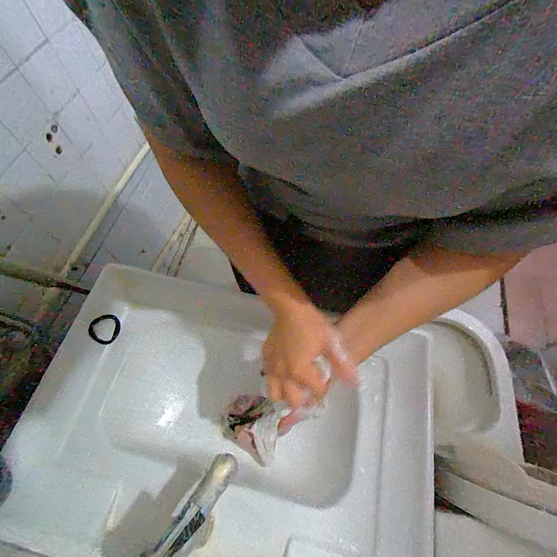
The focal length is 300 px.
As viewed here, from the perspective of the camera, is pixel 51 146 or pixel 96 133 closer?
pixel 51 146

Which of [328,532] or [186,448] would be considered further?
[186,448]

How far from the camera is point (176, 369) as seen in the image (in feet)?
1.808

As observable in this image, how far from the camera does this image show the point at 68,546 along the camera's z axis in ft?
1.249

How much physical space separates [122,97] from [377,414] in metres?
1.064

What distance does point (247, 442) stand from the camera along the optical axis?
52.4 centimetres

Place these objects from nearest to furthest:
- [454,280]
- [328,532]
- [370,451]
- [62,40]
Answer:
[454,280], [328,532], [370,451], [62,40]

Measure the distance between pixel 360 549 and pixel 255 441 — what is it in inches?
8.11

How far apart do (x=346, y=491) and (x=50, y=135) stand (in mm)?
946

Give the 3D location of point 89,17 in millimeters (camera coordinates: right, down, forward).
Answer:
(-469, -649, 744)

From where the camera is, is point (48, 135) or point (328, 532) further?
point (48, 135)

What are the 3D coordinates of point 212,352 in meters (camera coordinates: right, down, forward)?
(-0.127, 0.143, 0.577)

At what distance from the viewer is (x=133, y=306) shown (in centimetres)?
55.5

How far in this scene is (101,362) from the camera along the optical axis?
1.659ft

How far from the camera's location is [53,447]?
429 millimetres

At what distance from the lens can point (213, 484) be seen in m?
0.330

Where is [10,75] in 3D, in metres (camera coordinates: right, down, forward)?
(-0.537, -0.406, 0.598)

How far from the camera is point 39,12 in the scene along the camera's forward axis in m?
0.631

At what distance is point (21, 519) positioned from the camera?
14.75 inches

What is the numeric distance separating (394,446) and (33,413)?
0.538 m

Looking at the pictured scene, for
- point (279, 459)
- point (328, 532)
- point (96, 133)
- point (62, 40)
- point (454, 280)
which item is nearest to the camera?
point (454, 280)

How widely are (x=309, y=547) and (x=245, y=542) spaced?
0.273 ft

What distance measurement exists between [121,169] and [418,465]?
1.042 metres
